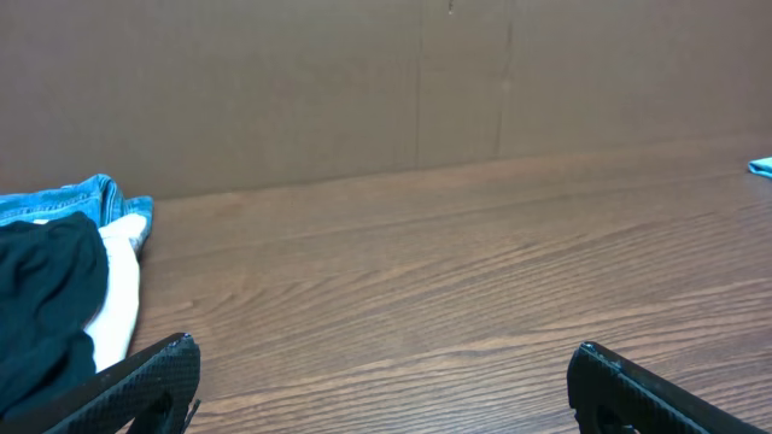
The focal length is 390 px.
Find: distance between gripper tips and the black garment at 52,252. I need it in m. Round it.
0.41 m
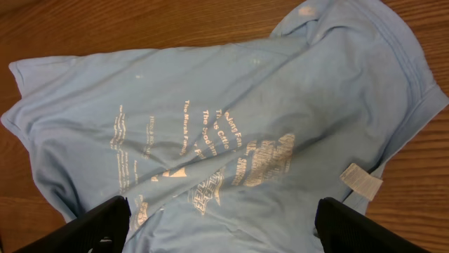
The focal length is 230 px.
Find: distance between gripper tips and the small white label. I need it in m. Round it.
0.24 m
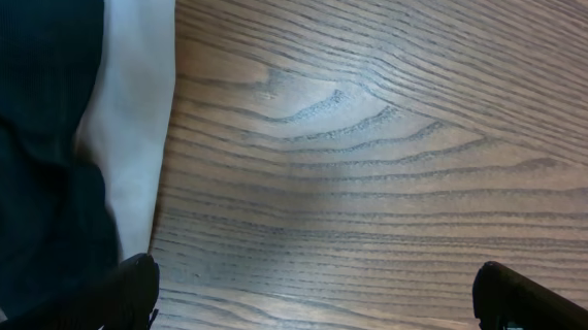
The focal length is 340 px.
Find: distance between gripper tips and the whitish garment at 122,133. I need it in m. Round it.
0.10 m
